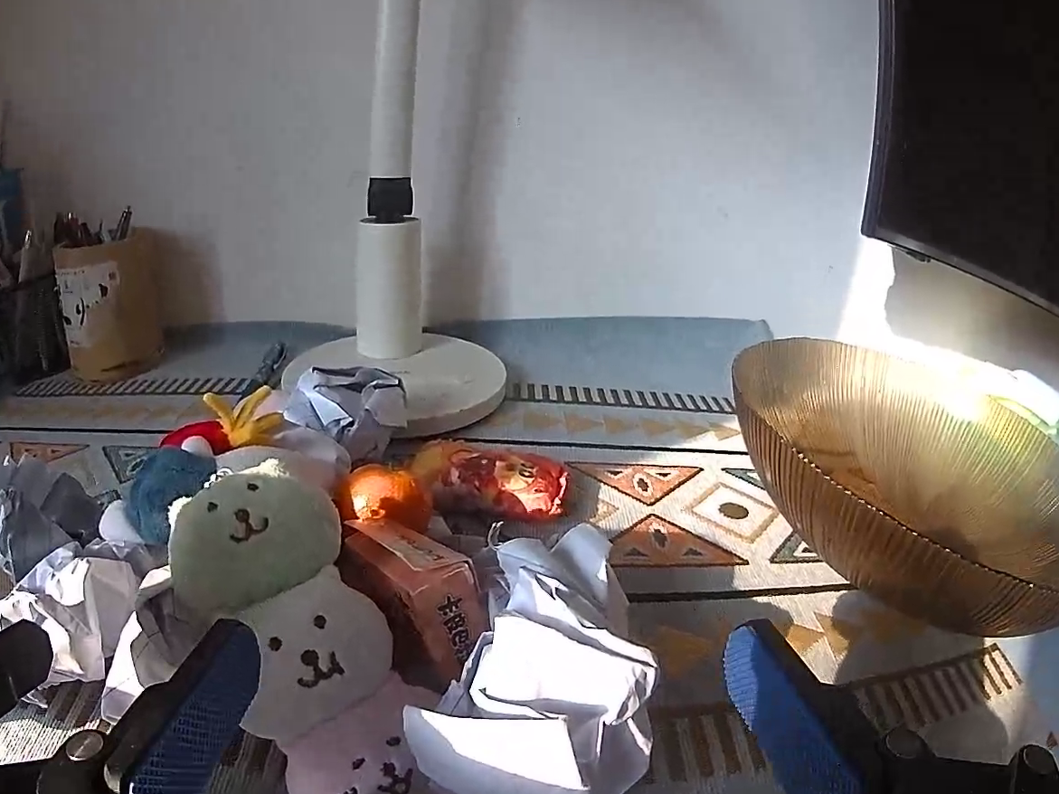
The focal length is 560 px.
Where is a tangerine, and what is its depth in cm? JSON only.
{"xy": [383, 497], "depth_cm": 20.7}
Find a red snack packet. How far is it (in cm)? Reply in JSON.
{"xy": [505, 484], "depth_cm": 26.5}
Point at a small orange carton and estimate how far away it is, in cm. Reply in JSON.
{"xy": [424, 592], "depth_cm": 15.7}
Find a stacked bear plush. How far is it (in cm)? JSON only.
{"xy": [293, 601], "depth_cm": 14.0}
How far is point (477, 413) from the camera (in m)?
0.347
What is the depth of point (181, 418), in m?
0.346
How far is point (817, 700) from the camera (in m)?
0.074
